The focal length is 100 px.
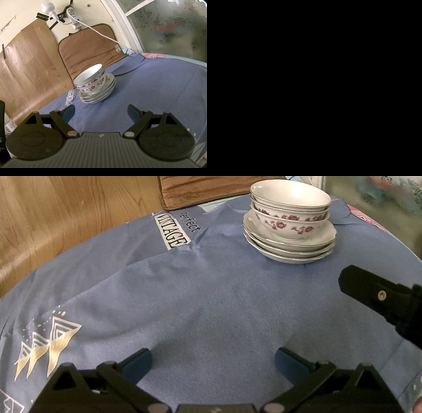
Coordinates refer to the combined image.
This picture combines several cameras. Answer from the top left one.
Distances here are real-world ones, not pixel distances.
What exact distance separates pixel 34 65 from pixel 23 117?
0.436m

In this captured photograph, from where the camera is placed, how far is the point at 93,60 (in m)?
0.606

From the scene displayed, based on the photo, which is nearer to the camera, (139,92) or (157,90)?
(157,90)

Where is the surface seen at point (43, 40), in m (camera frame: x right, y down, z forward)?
(-0.366, -0.272, 0.503)

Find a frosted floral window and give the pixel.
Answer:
(174,26)

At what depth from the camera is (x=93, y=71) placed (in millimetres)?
290

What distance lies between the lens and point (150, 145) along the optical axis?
0.137ft

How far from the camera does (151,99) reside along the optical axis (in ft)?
0.561

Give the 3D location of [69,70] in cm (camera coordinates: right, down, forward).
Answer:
(-20.0, -7.6, 59.2)

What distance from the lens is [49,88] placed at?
1.949 ft

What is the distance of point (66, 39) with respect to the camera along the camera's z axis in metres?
0.535

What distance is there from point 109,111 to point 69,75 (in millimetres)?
470

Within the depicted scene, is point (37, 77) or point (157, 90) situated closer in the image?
point (157, 90)

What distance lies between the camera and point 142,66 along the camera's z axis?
0.299 m

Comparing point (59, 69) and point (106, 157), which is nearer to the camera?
point (106, 157)

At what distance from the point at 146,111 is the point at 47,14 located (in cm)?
65.1

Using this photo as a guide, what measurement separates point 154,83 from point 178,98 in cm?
7.8

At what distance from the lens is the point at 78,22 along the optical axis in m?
0.500
